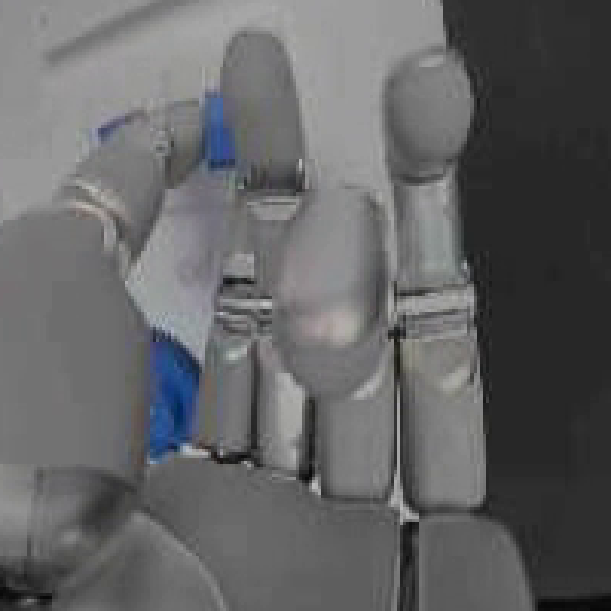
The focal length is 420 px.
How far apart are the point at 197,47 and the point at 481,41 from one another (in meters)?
0.098

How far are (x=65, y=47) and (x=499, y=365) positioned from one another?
21.7cm

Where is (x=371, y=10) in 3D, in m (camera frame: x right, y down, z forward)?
(0.025, -0.072, 0.119)

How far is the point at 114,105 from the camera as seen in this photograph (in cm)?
14.8

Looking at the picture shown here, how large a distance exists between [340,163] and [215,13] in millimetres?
61

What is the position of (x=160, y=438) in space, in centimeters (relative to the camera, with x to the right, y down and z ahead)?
(-7.4, 5.8, 20.9)

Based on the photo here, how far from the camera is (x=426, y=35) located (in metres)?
0.120

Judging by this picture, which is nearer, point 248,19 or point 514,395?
point 248,19

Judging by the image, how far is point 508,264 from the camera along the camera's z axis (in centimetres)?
15.4

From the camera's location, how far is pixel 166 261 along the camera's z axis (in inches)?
7.12

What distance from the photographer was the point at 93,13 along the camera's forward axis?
126mm

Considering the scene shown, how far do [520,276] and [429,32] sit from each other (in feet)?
0.265

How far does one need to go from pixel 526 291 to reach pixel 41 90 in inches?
8.72

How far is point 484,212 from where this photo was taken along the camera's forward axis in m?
0.146

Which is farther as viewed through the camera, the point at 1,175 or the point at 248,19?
the point at 1,175

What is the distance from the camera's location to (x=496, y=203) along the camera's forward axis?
14.4cm

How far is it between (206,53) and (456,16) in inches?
3.35

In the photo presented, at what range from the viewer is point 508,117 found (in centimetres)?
12.9

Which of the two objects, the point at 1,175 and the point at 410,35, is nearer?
the point at 410,35

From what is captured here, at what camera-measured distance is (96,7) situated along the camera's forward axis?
0.125m

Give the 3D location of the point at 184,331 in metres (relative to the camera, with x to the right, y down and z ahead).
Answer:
(-0.059, 0.011, 0.199)
